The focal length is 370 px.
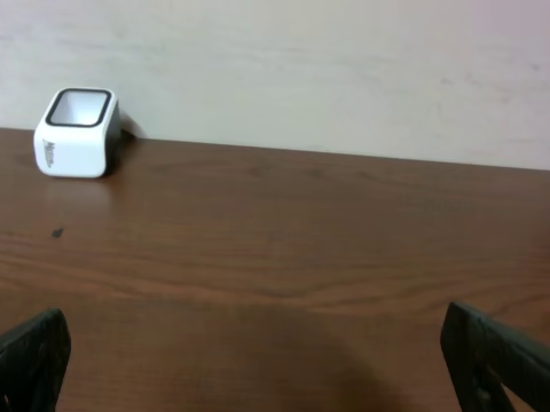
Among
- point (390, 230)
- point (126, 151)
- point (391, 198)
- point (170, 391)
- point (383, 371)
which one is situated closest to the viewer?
point (170, 391)

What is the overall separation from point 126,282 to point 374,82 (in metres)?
0.448

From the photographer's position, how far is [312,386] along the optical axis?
0.263 metres

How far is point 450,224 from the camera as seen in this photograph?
18.50 inches

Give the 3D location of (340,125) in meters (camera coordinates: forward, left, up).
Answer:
(0.599, -0.104, 0.128)

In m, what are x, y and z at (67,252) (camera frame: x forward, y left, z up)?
(0.349, 0.203, -0.046)

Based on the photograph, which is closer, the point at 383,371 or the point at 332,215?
the point at 383,371

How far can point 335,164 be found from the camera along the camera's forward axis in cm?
58.8

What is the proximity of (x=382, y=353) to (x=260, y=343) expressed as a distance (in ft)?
0.311

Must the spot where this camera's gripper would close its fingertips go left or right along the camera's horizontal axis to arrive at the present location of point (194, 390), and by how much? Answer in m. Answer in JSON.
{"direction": "left", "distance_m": 0.048}

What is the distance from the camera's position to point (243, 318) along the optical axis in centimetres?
30.8

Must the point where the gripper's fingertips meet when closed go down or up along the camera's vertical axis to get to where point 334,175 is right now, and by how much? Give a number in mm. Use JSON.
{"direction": "up", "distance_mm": 79}

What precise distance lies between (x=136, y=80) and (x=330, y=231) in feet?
1.220

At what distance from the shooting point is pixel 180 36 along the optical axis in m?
0.522

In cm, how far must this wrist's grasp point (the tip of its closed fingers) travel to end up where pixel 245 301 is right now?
23.6

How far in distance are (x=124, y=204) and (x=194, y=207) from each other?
3.28 inches

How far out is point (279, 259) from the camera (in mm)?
377

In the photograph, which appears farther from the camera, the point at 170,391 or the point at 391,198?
the point at 391,198

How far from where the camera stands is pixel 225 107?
1.894 feet

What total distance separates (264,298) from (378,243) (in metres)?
0.158

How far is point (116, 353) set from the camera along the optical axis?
0.265m

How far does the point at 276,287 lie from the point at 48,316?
0.271m

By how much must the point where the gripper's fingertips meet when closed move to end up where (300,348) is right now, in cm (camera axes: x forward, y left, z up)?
(19.5, -2.7, -7.6)

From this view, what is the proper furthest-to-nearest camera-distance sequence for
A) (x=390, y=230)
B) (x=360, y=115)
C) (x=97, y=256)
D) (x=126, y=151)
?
1. (x=360, y=115)
2. (x=126, y=151)
3. (x=390, y=230)
4. (x=97, y=256)

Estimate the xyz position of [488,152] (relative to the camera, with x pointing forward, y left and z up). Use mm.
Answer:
(630, -348, 87)

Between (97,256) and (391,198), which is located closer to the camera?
(97,256)

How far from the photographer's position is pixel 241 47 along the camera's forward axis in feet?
1.749
